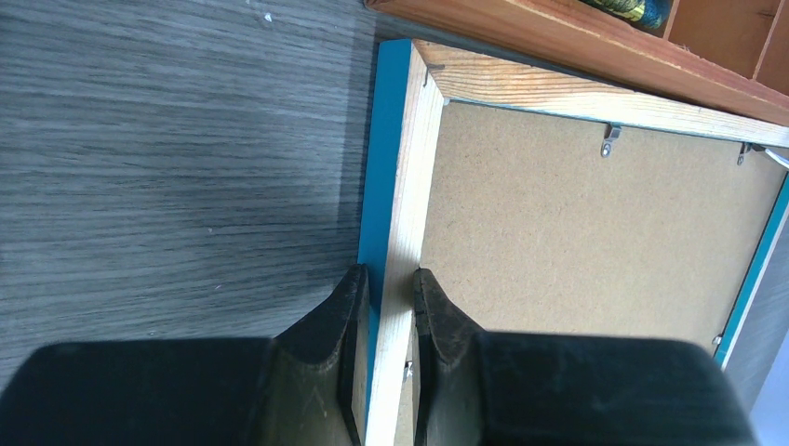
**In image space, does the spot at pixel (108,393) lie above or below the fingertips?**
below

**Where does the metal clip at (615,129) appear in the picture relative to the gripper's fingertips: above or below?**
above

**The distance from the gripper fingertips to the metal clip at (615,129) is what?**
approximately 13.6 cm

